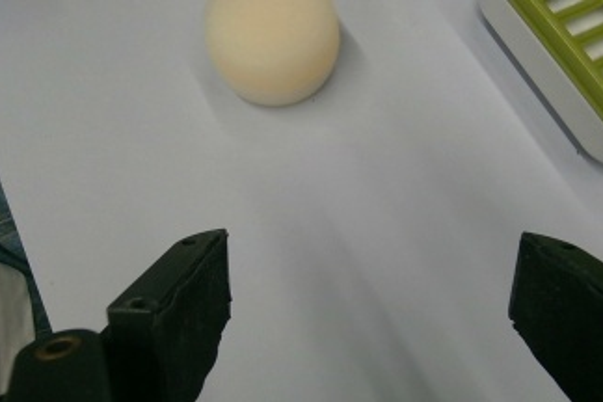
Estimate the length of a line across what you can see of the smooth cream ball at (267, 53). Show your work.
True size ≈ 6.1 cm
Opposite edges: (209, 53), (337, 53)
Size in the image = 337 - 209 = 128 px
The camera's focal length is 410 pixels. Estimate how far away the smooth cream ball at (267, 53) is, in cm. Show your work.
Depth = focal length · true size / size in the image = 410 · 6.1 / 128 = 19.5 cm
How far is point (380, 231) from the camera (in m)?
0.191
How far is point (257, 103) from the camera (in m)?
0.208
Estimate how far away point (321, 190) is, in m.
0.198
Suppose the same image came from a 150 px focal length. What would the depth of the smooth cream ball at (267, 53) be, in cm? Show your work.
Depth = focal length · true size / size in the image = 150 · 6.1 / 128 = 7.1 cm
